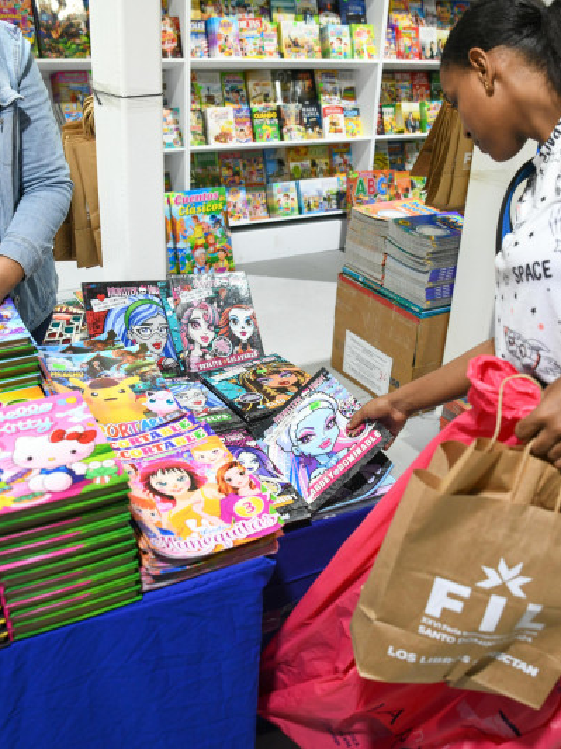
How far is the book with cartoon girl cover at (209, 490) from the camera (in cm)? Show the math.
Edges: (134, 520), (266, 487)
Actual size ≈ 23.2 cm
Size in the image = sqrt((266 - 134)^2 + (520 - 487)^2) = 136 px
Focal length ≈ 710 px
Distance = focal length * actual size / size in the image = 710 * 23.2 / 136 = 121.1 cm
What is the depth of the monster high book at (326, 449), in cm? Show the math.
Edges: (282, 474), (357, 400)
Actual size ≈ 23.0 cm
Size in the image = sqrt((357 - 282)^2 + (474 - 400)^2) = 105 px
Distance = focal length * actual size / size in the image = 710 * 23.0 / 105 = 155.5 cm
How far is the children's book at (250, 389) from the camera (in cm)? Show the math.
Edges: (202, 375), (312, 376)
Actual size ≈ 28.7 cm
Size in the image = sqrt((312 - 202)^2 + (376 - 375)^2) = 110 px
Distance = focal length * actual size / size in the image = 710 * 28.7 / 110 = 185.2 cm
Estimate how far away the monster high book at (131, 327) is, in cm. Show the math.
Edges: (82, 284), (181, 373)
Actual size ≈ 34.4 cm
Size in the image = sqrt((181 - 82)^2 + (373 - 284)^2) = 133 px
Distance = focal length * actual size / size in the image = 710 * 34.4 / 133 = 183.6 cm
